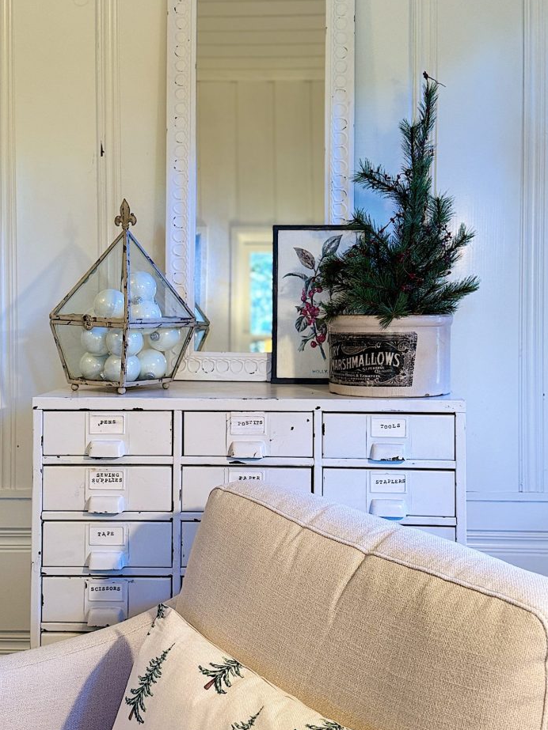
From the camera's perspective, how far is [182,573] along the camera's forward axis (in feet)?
4.93

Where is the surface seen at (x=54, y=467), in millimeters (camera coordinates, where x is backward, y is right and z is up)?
(-1504, -479, -224)

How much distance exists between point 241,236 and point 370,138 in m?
0.46

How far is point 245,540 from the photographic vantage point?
101cm

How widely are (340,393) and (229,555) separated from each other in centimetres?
65

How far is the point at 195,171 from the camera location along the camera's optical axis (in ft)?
6.25

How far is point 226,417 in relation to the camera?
1501 millimetres

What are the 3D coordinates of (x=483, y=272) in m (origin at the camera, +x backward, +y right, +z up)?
(-1.94, 0.59, 0.26)

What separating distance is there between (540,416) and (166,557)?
1.11 m

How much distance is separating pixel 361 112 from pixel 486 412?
92cm

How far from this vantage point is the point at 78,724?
106cm

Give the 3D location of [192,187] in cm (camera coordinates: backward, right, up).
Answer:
(-190, -22, 49)

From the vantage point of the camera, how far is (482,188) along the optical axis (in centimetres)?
193

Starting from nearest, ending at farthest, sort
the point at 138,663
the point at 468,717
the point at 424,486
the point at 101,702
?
the point at 468,717, the point at 138,663, the point at 101,702, the point at 424,486

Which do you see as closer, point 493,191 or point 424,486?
point 424,486

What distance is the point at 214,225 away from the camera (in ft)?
6.23

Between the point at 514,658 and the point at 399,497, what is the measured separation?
2.72 ft

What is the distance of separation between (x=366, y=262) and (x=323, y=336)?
0.33 metres

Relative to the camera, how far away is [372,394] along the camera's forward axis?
5.02 feet

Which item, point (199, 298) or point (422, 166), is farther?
point (199, 298)

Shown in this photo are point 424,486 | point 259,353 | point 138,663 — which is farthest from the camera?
point 259,353

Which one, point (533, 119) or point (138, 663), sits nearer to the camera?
point (138, 663)

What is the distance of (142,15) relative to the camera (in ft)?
6.41
